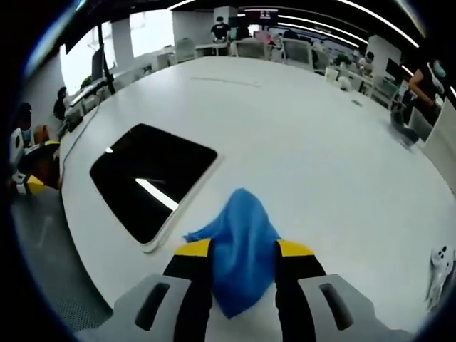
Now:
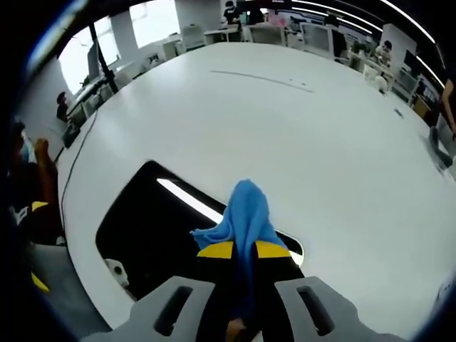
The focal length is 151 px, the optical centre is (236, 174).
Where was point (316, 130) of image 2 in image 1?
[254, 106]
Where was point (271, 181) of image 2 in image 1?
[211, 127]
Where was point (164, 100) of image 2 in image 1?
[156, 96]
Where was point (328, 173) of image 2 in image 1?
[253, 124]
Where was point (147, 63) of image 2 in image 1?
[141, 73]
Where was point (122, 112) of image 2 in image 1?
[123, 104]
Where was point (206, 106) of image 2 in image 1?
[183, 97]
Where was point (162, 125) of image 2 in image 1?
[153, 108]
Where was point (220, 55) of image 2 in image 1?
[204, 67]
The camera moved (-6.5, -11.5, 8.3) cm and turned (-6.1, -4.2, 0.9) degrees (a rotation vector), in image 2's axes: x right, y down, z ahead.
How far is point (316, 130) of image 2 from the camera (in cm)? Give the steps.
In image 1: (254, 106)
Lens distortion: too large to triangulate
Estimated depth ≈ 20.2 cm
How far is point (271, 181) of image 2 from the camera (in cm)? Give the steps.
In image 1: (211, 127)
Lens distortion: small
With the camera's turn undone = (211, 127) rotated by (6.1, 4.2, -0.9) degrees = (221, 110)
Disparity in y = 110 - 181 = -71 px
Pixels from centre = 110 - 174 = -64 px
Depth = (focal length × move down - pixels from centre × move ahead) / disparity = (151 × (-11.5) - (-64) × 8.3) / (-71) = (-1736.5 - (-531.2)) / (-71) = -1205.3 / (-71) = 17.0 cm
